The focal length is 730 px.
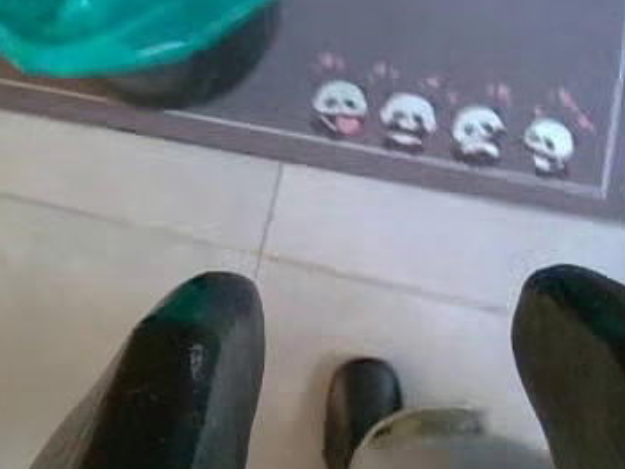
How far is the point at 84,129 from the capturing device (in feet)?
2.163

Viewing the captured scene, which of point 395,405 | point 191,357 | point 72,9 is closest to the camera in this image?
point 191,357

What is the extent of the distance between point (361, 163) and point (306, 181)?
5.2 cm

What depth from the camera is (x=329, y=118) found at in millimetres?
654

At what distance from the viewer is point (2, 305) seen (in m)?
0.652

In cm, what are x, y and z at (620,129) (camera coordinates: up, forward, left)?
(9.6, 65.3, -28.3)

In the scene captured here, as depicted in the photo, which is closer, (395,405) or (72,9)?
(72,9)

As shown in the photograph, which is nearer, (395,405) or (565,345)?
(565,345)

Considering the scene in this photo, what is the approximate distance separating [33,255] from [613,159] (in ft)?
1.745

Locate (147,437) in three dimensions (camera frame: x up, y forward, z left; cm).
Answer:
(-1.7, 6.1, 1.4)

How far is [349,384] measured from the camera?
61.6cm

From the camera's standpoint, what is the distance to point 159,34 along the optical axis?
39.9cm

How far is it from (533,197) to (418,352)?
175mm

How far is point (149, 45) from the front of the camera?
39.9 centimetres

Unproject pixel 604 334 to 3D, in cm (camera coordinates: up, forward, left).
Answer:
(-1.1, 7.4, -3.1)

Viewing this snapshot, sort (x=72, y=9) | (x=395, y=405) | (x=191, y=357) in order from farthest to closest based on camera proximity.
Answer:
(x=395, y=405) > (x=72, y=9) > (x=191, y=357)

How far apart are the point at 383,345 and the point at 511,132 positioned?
0.739ft

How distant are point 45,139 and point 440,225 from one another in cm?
36.3

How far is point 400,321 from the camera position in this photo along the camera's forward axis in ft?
2.117

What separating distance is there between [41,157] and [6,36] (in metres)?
0.290

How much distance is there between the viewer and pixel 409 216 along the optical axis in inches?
25.61

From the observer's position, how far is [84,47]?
1.264ft

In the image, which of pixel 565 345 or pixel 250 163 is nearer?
pixel 565 345
